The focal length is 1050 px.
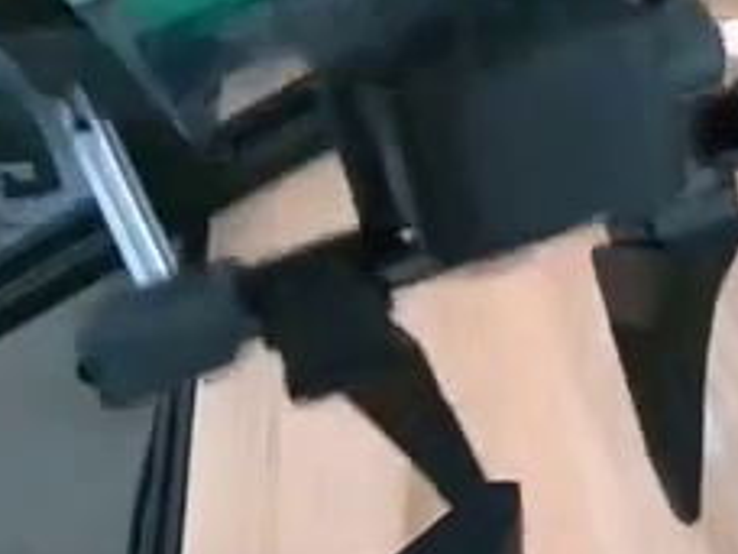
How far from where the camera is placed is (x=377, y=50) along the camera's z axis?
0.186 m

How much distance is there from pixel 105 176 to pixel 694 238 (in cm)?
44.1

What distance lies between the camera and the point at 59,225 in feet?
2.455

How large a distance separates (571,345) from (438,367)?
64 millimetres

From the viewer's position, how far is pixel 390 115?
17.6 cm

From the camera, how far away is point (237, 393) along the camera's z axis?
1.739 ft

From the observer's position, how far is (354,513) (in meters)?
0.426

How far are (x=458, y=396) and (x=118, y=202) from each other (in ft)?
0.841

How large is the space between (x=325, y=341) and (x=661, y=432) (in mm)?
86

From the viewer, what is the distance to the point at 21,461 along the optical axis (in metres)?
2.313

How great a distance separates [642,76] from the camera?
6.70 inches

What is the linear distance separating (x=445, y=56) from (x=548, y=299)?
291 millimetres

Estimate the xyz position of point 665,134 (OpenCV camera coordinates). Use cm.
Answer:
(5.1, -2.4, 17.4)

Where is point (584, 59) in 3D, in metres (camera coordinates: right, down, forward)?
(0.035, -0.035, 0.167)

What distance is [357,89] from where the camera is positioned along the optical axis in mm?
189

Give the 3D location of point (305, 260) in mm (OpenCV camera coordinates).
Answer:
(-12, -3, 226)

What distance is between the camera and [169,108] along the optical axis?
2.161 ft

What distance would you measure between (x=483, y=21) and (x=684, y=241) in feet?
0.261
